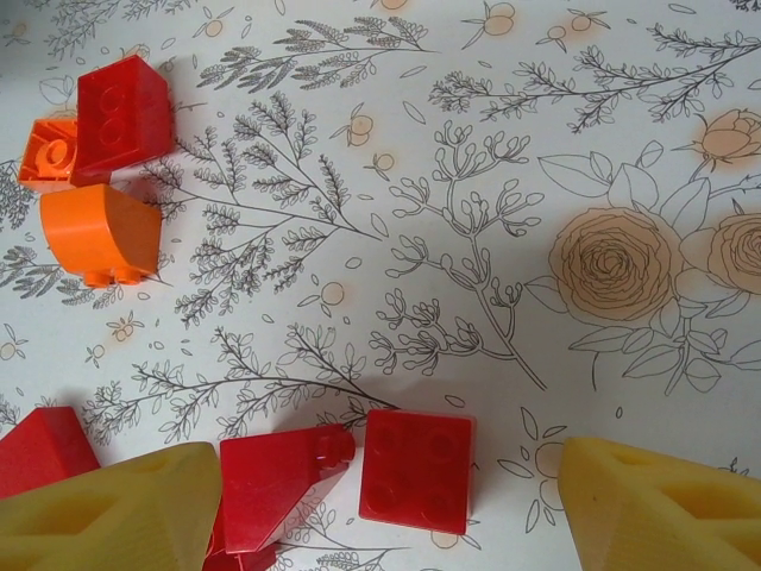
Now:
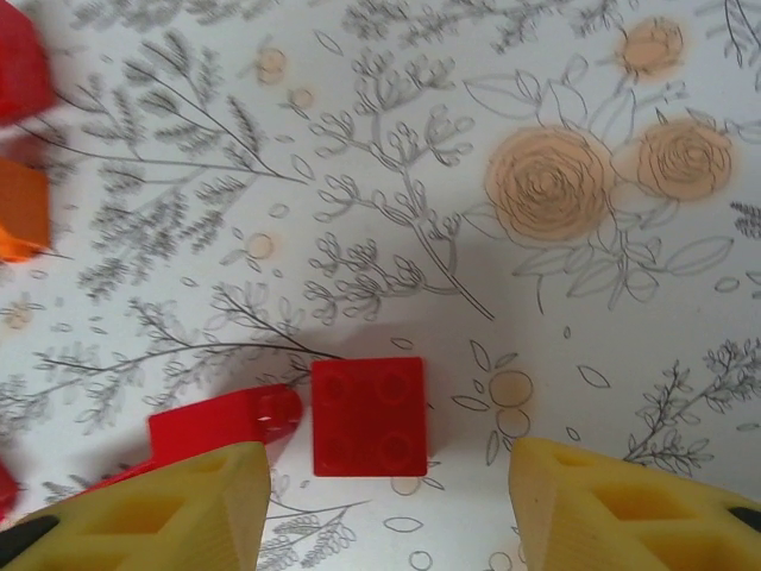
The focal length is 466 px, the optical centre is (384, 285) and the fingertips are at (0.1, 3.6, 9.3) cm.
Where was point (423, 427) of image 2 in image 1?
[467, 486]
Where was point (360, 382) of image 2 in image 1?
[411, 434]
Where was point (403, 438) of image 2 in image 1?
[446, 494]
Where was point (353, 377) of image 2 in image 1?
[405, 428]
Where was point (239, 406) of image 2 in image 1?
[299, 442]
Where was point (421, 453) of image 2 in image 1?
[462, 511]
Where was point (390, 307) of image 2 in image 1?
[447, 365]
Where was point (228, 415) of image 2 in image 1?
[289, 449]
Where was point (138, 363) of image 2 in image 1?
[216, 386]
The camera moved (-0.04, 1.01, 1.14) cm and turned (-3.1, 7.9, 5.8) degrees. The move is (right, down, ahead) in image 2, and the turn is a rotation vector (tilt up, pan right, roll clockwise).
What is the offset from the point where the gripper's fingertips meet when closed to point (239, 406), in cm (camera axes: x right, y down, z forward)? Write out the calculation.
Match in image 1: (299, 442)
Lens distortion: small
With the camera's turn undone = (299, 442) rotated by (3.1, -7.9, -5.8) degrees = (248, 430)
Shift in y = 430 − 406 = 24 px
Pixels from centre = 430 − 285 = 145 px
Depth = (focal length × move down − pixels from centre × move ahead) / shift = (466 × 1.01 − 145 × 1.14) / 24 = (470.66 − 165.3) / 24 = 305.36 / 24 = 12.7 cm
Right of the camera = (x − centre x) × depth / focal length = (239 − 384) × 12.7 / 466 = -4.0 cm
Down from the camera = (y − centre y) × depth / focal length = (406 − 285) × 12.7 / 466 = 3.3 cm
From the fingertips = (right, down, depth) − fingertips = (-4.0, 3.3, 12.7) − (0.1, 3.6, 9.3) = (-4.1, -0.3, 3.4) cm
If I closed now, would that point be between the fingertips? no
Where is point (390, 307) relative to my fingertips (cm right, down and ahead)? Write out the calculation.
Match in image 1: (447, 365)
Lens distortion: small
With the camera's turn undone = (447, 365) rotated by (3.1, -7.9, -5.8) degrees = (389, 335)
Shift in y = 335 − 307 = 28 px
Pixels from centre = 335 − 285 = 50 px
Depth = (focal length × move down − pixels from centre × move ahead) / shift = (466 × 1.01 − 50 × 1.14) / 28 = (470.66 − 57) / 28 = 413.66 / 28 = 14.8 cm
Right of the camera = (x − centre x) × depth / focal length = (390 − 384) × 14.8 / 466 = 0.2 cm
Down from the camera = (y − centre y) × depth / focal length = (307 − 285) × 14.8 / 466 = 0.7 cm
From the fingertips = (right, down, depth) − fingertips = (0.2, 0.7, 14.8) − (0.1, 3.6, 9.3) = (0.1, -2.9, 5.5) cm
If I closed now, would that point be between the fingertips? no
